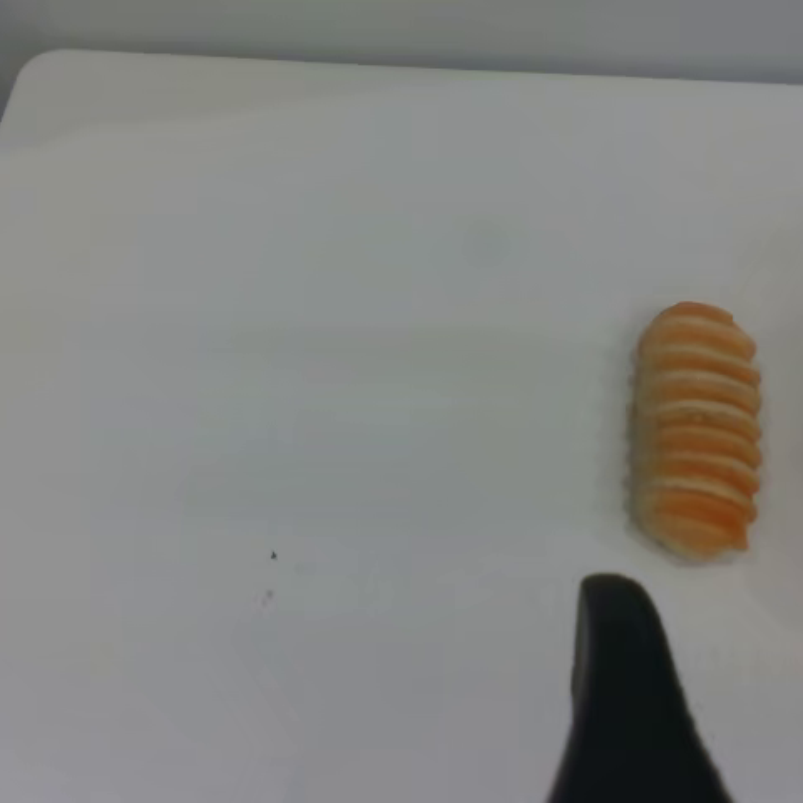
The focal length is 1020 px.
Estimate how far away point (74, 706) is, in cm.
47.5
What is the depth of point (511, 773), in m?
0.465
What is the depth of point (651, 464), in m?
0.518
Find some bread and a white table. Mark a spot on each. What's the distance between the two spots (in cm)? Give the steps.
Bread: pixel (696, 429), depth ≈ 51.6 cm
White table: pixel (296, 335), depth ≈ 58.1 cm
Gap in the image plane ≈ 21.6 cm
Depth gap = 58.1 - 51.6 = 6.5 cm
Distance = sqrt(gap in the image plane^2 + depth gap^2) = sqrt(21.6^2 + 6.5^2) = 22.6 cm
